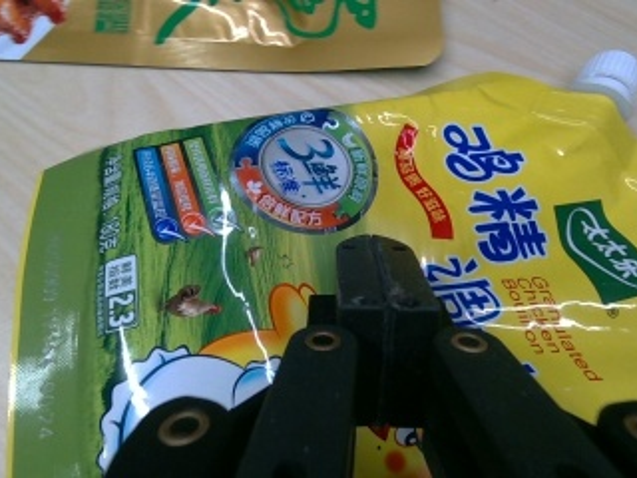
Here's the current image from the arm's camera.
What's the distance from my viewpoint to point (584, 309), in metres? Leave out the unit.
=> 0.104
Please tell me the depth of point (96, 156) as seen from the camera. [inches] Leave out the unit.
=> 5.4
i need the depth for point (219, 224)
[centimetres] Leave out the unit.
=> 12.0
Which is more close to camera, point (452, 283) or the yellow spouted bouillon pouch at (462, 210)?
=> point (452, 283)
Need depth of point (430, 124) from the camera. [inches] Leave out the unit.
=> 5.6
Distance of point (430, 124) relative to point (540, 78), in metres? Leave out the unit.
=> 0.061
